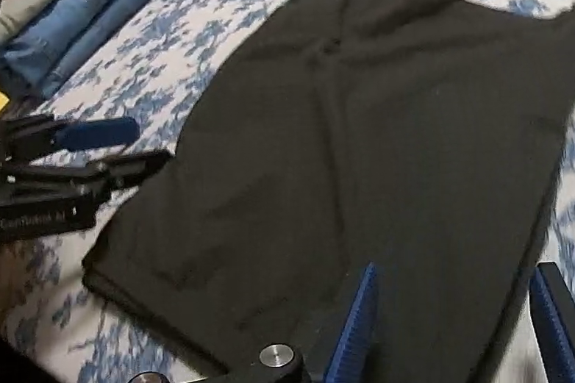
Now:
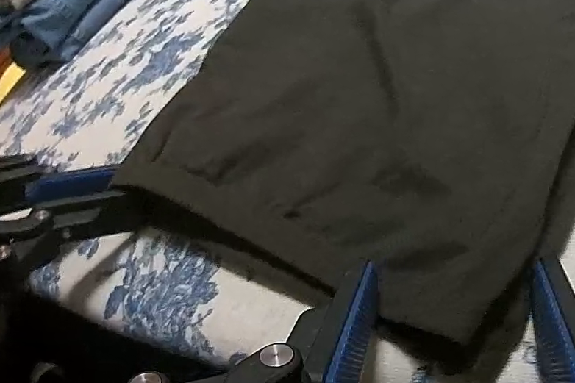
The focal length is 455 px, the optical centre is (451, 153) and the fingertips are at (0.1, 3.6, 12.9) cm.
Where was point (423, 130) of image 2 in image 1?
[374, 244]
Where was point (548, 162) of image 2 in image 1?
[494, 290]
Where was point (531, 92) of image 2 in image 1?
[482, 209]
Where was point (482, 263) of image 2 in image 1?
out of view
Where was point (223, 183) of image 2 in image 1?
[183, 288]
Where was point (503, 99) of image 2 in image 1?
[454, 213]
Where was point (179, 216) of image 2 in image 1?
[141, 306]
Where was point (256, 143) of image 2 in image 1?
[216, 246]
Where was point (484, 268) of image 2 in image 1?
out of view
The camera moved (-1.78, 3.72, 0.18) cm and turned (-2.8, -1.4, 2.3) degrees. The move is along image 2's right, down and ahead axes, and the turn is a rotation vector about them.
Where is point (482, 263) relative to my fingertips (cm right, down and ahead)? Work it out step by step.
In image 1: out of view, so can't triangulate
Depth by eye ≈ 12.1 cm
Right of the camera = (x − centre x) × depth ÷ focal length = (482 − 451) × 12.1 ÷ 455 = 0.8 cm
Down from the camera = (y − centre y) × depth ÷ focal length = (263 − 153) × 12.1 ÷ 455 = 2.9 cm
Offset = (right, down, depth) − fingertips = (0.8, 2.9, 12.1) − (0.1, 3.6, 12.9) = (0.7, -0.7, -0.8) cm
Would closing now pinch that exact spot? yes
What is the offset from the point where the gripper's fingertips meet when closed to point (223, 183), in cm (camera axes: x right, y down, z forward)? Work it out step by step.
In image 1: (183, 288)
Lens distortion: too large to triangulate
Depth by eye ≈ 15.6 cm
Right of the camera ≈ -8.6 cm
Down from the camera ≈ 1.1 cm
Offset = (right, down, depth) − fingertips = (-8.6, 1.1, 15.6) − (0.1, 3.6, 12.9) = (-8.7, -2.5, 2.7) cm
Would closing now pinch that exact spot? no
